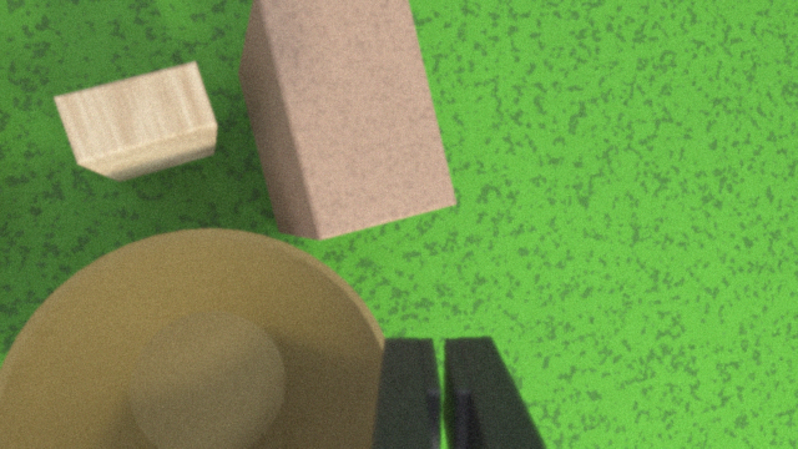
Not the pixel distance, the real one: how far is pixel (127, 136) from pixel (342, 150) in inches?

about 2.1 in

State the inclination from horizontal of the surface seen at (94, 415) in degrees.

about 54 deg

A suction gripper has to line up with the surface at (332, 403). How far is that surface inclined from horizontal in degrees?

about 57 deg

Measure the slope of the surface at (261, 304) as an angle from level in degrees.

about 54 deg

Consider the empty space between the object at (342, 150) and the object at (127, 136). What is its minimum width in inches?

about 0.6 in

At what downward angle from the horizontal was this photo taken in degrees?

about 74 deg

